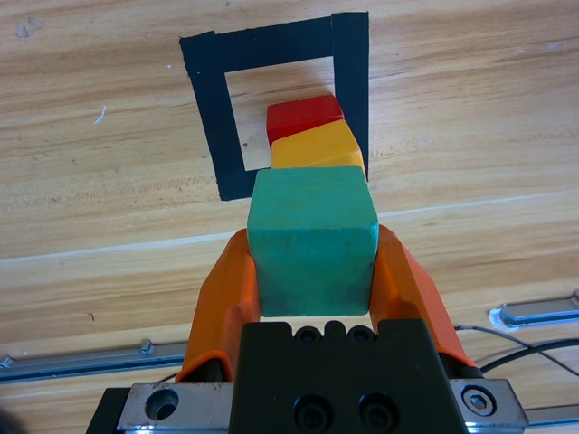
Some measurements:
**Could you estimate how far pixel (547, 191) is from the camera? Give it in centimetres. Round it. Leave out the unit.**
25

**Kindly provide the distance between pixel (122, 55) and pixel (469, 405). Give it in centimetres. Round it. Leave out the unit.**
22

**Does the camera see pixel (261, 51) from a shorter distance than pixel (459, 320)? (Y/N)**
Y.

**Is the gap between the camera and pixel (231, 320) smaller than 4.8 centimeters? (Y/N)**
N.

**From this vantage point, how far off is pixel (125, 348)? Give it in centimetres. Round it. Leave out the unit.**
33

